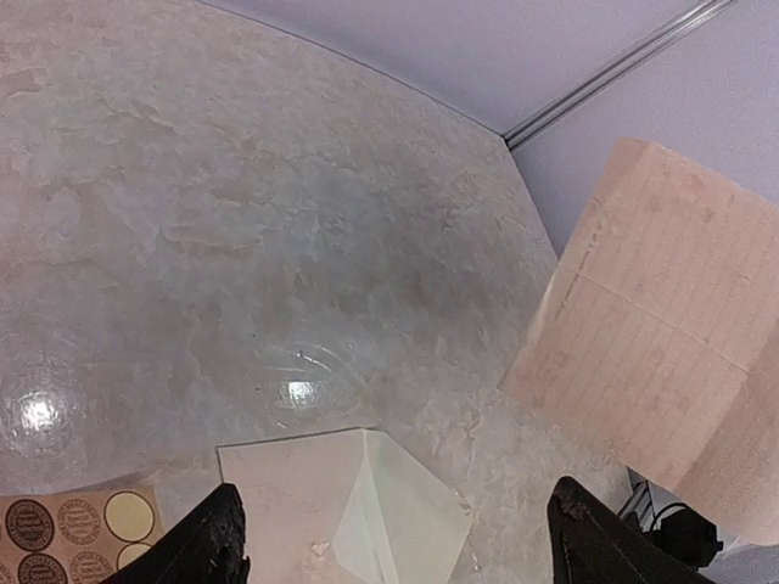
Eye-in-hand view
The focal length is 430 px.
Estimate the position of the round dark sticker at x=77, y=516 with respect to the gripper's fingertips: three numbers x, y, z in cm, camera axes x forward, y left, z up. (6.3, 16.1, -6.3)
Relative to the camera, what is the 3D location of the pale pinkish envelope? Give three values in cm along the axes x forward, y left, z up. (26.6, 3.1, -14.8)
